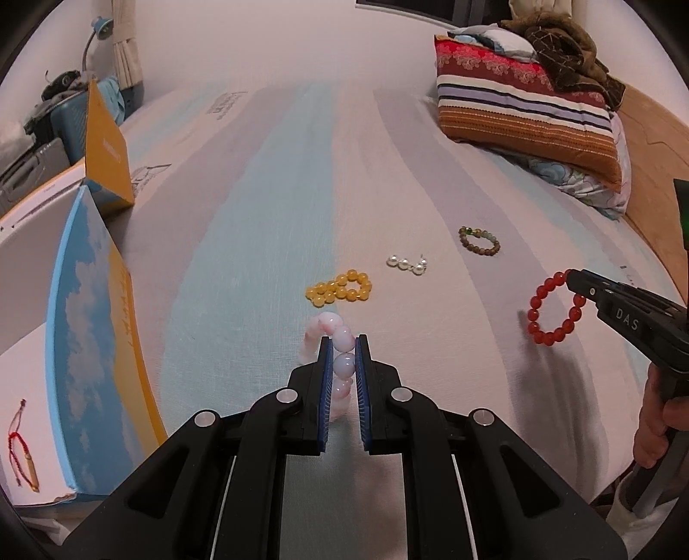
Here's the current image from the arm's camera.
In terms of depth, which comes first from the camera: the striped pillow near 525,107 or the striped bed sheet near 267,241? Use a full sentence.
Comparing how far the striped pillow near 525,107 and the striped bed sheet near 267,241 are from the camera, the nearer is the striped bed sheet.
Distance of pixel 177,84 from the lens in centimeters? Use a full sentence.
The distance from the camera to pixel 177,84 is 75 centimetres.
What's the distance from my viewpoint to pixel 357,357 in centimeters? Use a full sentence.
From the lens, pixel 357,357 is about 10 centimetres away.
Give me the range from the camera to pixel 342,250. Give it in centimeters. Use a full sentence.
The camera is separated from pixel 342,250 by 27 centimetres.
